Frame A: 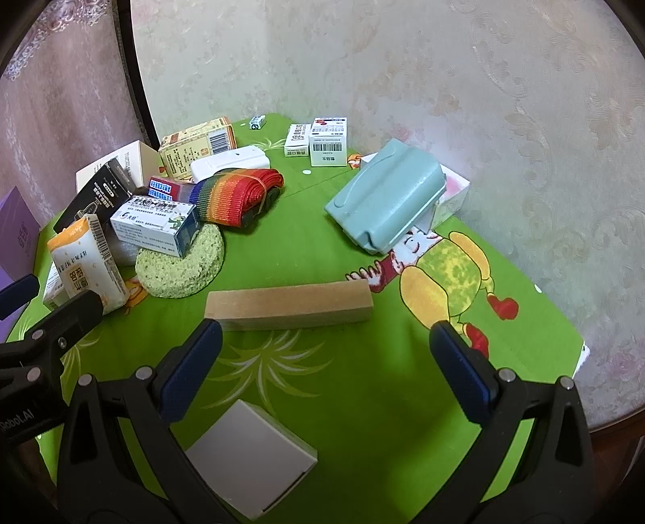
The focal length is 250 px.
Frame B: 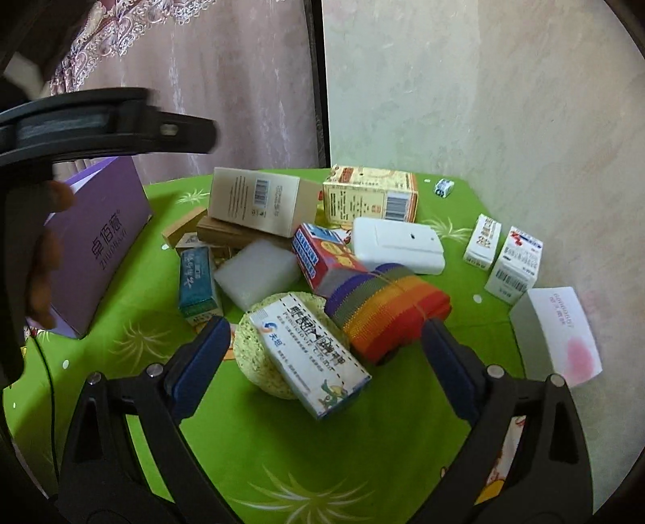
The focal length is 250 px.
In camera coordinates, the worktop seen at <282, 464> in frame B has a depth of 4.1 inches.
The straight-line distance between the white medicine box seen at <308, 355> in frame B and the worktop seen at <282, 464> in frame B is 3.0 inches.
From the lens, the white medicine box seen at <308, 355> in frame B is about 4.4 inches away.
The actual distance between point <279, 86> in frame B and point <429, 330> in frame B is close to 23.5 inches.
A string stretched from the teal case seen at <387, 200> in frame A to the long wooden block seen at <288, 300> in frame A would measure 3.4 inches.
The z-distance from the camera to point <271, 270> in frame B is 7.4 inches.
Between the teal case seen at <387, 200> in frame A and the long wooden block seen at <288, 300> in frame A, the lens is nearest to the long wooden block.
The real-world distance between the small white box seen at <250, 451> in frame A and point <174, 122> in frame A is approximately 18.1 inches.
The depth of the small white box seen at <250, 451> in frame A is 2.6 inches.
